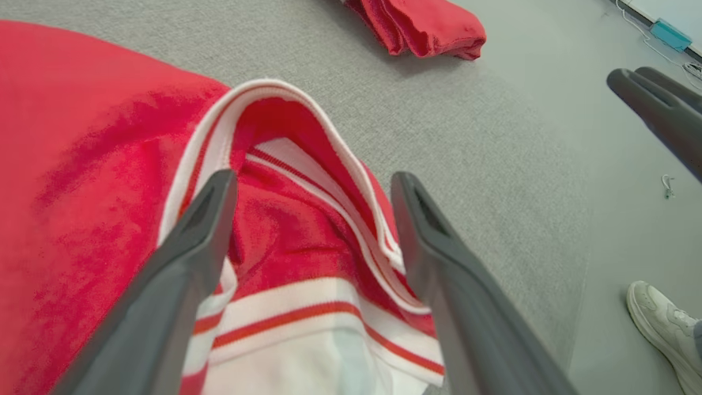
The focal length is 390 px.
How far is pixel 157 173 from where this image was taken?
12.0 cm

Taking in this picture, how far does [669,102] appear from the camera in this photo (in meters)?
0.174

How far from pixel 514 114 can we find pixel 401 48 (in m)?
0.150

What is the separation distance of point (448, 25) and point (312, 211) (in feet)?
0.841

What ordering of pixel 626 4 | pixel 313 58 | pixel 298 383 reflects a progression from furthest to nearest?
pixel 626 4 > pixel 313 58 > pixel 298 383

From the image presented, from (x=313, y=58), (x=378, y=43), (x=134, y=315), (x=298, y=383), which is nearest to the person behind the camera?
(x=134, y=315)

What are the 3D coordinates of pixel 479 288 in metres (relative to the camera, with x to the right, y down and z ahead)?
(0.023, 0.016, 0.076)

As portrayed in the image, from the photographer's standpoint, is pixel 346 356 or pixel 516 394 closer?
pixel 516 394

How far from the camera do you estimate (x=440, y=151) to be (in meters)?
0.280

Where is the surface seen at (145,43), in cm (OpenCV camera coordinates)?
(-11.6, -8.7, 19.9)

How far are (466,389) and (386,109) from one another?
0.742 ft

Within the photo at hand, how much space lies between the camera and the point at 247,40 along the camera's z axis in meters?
0.247

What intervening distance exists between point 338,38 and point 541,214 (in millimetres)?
205

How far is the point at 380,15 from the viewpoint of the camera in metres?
0.295

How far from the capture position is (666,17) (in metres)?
3.002

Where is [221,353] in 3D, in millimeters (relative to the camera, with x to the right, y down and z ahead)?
(-37, 45, 111)

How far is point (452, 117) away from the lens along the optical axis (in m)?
0.319

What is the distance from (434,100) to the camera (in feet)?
1.052

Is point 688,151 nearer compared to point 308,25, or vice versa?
point 688,151

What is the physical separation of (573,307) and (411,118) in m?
0.164

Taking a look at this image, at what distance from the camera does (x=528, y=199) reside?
12.12 inches

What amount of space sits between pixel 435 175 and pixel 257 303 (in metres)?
0.175

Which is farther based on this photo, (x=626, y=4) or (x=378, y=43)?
(x=626, y=4)
